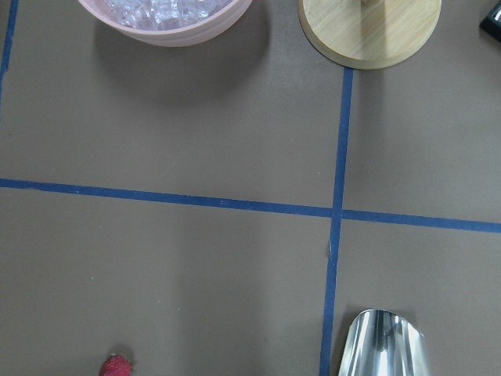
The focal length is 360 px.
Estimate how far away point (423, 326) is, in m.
0.374
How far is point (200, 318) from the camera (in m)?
0.392
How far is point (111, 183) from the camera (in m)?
0.412
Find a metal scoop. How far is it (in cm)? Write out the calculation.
Location: (383, 345)
Edges: (345, 342), (425, 342)
Apparent size = 425 - 345 = 80 px
Real size: about 8.2 cm
Depth = focal length * real size / apparent size = 360 * 8.2 / 80 = 36.9 cm
